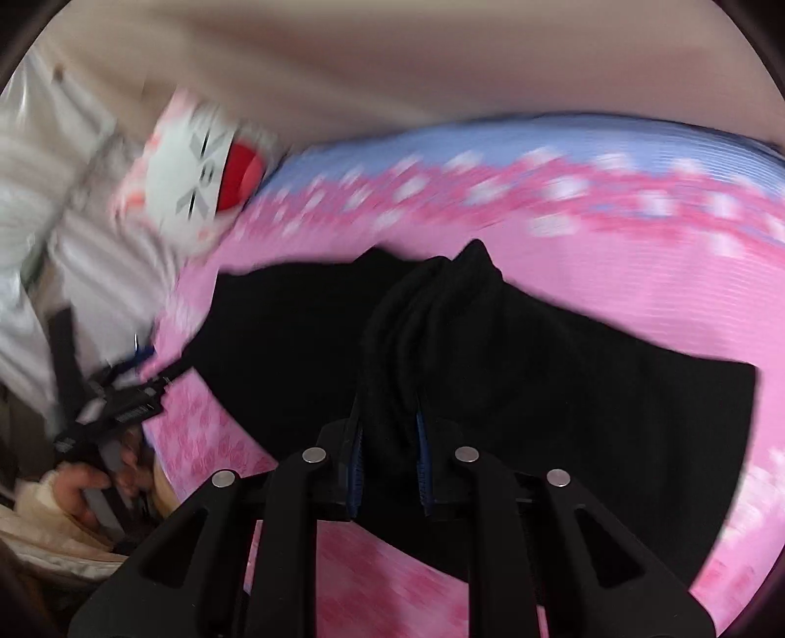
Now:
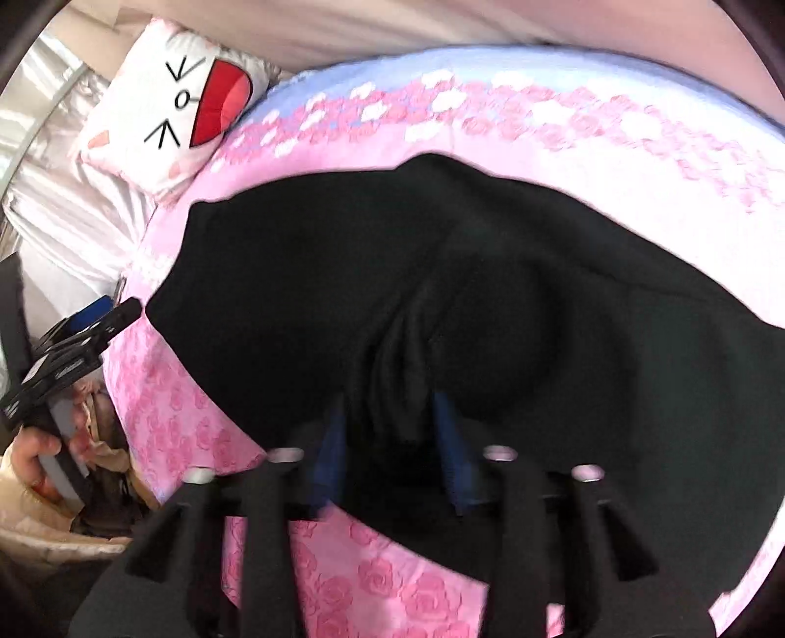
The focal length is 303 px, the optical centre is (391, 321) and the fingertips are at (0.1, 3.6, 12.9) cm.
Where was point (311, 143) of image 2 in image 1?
[312, 223]
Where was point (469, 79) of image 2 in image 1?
[432, 162]
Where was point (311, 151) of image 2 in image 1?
[311, 232]
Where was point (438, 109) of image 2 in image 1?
[404, 195]
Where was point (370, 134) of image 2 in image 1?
[352, 220]
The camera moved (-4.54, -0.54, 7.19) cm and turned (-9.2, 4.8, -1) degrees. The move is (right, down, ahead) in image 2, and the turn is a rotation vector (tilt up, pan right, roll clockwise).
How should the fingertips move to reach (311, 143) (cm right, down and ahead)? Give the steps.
Match in image 1: (312, 223)
Lens distortion: too large to triangulate
Estimated depth: about 23.3 cm
Right of the camera: about -7.2 cm
Down from the camera: about -16.1 cm
Offset = (right, down, depth) - fingertips = (-7.2, -16.1, 23.3) - (0.1, 3.6, 12.9) = (-7.3, -19.7, 10.4) cm
Would the fingertips close on that exact spot? no
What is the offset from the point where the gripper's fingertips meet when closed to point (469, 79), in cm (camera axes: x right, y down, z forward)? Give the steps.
Match in image 1: (432, 162)
Lens distortion: too large to triangulate
Estimated depth: about 19.8 cm
Right of the camera: about 7.0 cm
Down from the camera: about -21.5 cm
Offset = (right, down, depth) - fingertips = (7.0, -21.5, 19.8) - (0.1, 3.6, 12.9) = (6.9, -25.1, 6.9) cm
Would the fingertips close on that exact spot? no
